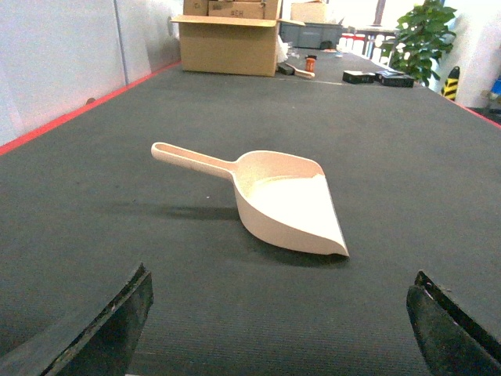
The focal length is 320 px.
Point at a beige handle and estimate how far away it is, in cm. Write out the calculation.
Pixel: (167, 153)
Endpoints: (151, 148), (231, 171)
Apparent size = √((231 − 151)² + (171 − 148)²) = 83 px
Real size ≈ 12.0 cm
Depth = focal length × real size / apparent size = 320 × 12.0 / 83 = 46.3 cm
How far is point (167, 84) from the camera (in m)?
1.397
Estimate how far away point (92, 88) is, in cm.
107.7
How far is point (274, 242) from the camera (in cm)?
42.2
